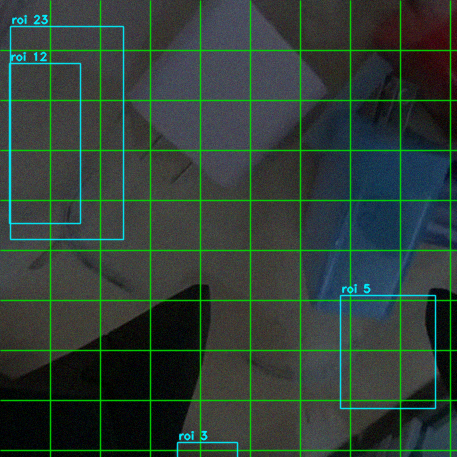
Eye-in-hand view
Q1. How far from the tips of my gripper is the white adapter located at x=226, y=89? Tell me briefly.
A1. About 2.5 in.

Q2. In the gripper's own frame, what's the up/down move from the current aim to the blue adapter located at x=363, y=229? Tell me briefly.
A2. Shift 0.7 in up to line up.

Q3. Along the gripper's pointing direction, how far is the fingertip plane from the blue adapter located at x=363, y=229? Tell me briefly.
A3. Looks like 0.5 in.

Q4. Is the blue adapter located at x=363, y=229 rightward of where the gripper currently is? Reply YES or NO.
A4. YES.

